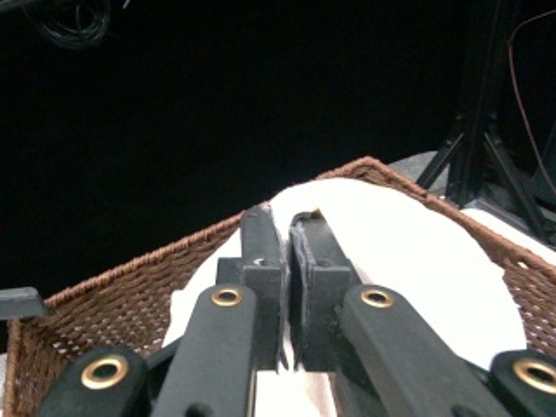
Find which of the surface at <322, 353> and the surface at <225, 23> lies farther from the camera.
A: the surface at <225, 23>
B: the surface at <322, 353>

A

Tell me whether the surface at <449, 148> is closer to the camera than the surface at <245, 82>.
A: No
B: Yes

A

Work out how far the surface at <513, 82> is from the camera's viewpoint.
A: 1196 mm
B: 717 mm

A

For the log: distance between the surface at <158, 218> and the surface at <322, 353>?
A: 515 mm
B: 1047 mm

B

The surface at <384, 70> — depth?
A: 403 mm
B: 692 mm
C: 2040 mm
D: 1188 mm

D

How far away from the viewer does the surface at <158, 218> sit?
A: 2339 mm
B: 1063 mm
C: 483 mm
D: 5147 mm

B

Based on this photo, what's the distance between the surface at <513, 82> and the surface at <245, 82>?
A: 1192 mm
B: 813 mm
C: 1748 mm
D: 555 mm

B

